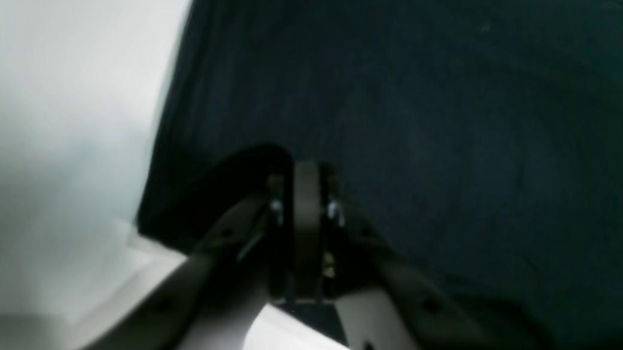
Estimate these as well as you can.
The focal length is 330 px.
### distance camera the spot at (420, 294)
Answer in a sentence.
The z-distance from the camera to the spot at (420, 294) is 6.4 cm.

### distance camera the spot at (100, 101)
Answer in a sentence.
The z-distance from the camera to the spot at (100, 101) is 16.9 cm.

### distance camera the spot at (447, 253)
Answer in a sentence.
The z-distance from the camera to the spot at (447, 253) is 20.7 cm.

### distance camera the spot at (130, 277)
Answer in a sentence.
The z-distance from the camera to the spot at (130, 277) is 16.0 cm.

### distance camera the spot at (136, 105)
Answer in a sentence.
The z-distance from the camera to the spot at (136, 105) is 17.4 cm.

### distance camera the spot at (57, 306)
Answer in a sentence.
The z-distance from the camera to the spot at (57, 306) is 14.8 cm.

